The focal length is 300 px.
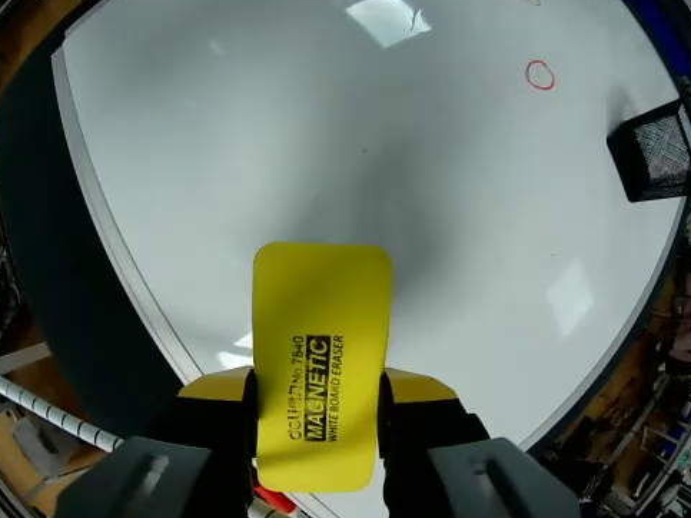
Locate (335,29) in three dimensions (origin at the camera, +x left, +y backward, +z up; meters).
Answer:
(0.003, -0.168, 0.161)

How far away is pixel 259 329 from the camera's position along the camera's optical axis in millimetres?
91

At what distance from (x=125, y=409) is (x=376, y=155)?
0.842 feet

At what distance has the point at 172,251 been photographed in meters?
0.163

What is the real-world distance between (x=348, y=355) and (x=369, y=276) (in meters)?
0.026

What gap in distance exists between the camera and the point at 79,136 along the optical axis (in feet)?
0.493

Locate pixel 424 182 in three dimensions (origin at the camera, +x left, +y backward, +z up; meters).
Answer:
(-0.049, -0.176, 0.046)

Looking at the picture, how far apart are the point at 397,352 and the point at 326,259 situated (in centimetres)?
10.9

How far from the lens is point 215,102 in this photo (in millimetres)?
162

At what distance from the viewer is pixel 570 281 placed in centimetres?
19.1

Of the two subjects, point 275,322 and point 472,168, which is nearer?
point 275,322

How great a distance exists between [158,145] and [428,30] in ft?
0.698

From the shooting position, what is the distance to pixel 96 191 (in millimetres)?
155

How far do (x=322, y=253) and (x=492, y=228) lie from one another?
5.45 inches

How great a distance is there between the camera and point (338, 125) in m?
0.170

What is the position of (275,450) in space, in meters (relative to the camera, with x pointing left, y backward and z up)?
(0.024, -0.092, -0.070)

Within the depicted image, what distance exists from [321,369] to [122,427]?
0.205 m

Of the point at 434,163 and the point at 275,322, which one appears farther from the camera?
the point at 434,163

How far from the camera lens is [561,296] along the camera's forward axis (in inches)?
7.50

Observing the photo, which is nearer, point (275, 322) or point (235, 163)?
point (275, 322)

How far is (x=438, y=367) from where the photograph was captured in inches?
7.14
